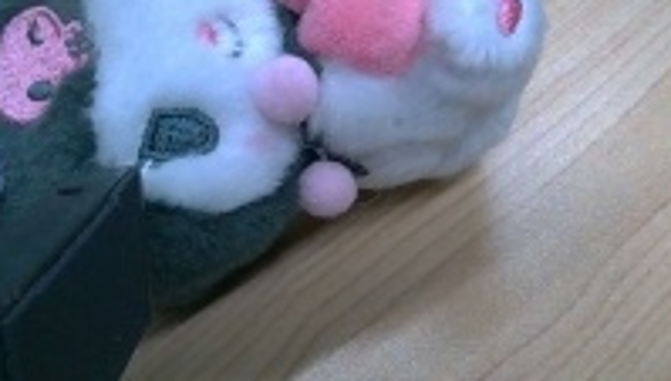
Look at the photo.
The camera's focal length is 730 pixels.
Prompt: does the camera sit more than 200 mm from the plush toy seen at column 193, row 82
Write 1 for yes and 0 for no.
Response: 0

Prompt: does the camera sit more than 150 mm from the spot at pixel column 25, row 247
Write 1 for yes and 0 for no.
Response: 0

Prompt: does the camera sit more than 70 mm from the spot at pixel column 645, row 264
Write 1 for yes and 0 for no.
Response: 1

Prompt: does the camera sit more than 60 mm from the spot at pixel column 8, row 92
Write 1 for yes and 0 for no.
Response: 1

